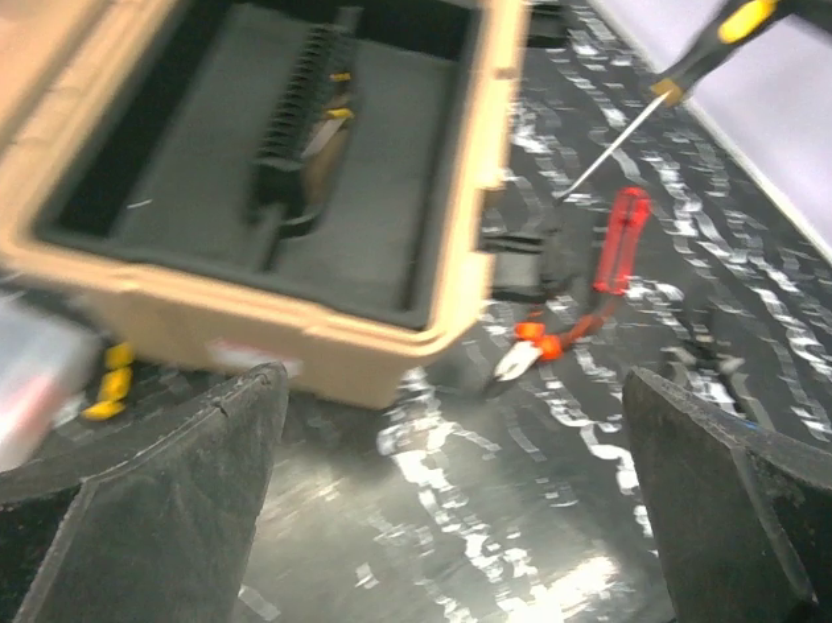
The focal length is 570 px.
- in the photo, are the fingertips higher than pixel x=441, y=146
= no
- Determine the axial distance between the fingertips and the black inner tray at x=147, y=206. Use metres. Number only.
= 0.188
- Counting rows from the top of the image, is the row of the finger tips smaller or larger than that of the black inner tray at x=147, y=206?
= larger
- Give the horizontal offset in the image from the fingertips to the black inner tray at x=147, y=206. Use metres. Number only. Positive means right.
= -0.189
